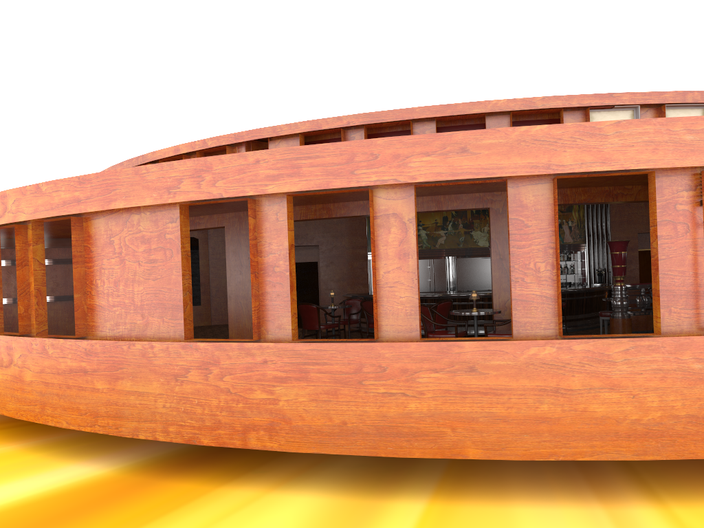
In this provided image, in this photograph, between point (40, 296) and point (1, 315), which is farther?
point (1, 315)

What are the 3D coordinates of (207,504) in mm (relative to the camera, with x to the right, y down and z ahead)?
(-1375, 2220, 5820)

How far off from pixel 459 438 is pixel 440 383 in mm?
528

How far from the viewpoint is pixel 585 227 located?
1744 centimetres

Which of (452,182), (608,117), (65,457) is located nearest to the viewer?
(452,182)

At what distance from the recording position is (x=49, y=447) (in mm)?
8081

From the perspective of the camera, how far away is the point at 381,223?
5.88m

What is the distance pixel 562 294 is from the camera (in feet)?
48.8

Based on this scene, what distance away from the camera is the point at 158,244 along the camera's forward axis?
6.77 m

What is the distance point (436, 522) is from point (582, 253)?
45.6 feet

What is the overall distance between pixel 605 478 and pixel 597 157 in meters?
3.20

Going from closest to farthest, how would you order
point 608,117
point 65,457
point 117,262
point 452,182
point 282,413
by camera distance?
point 452,182
point 282,413
point 117,262
point 65,457
point 608,117

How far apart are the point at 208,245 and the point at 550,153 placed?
12.1m

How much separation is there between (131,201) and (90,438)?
3761 millimetres

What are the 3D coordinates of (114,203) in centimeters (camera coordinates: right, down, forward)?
(-263, -77, 675)

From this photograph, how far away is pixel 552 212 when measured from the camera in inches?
220

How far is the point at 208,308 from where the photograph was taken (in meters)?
16.1

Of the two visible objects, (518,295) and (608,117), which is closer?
(518,295)

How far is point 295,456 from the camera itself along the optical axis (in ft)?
23.8

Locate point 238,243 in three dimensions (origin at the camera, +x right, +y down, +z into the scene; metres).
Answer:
(-1.74, -0.44, 9.33)

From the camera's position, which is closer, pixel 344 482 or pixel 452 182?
pixel 452 182

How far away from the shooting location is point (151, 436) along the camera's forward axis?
6578 millimetres

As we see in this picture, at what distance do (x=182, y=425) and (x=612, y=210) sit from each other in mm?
14531
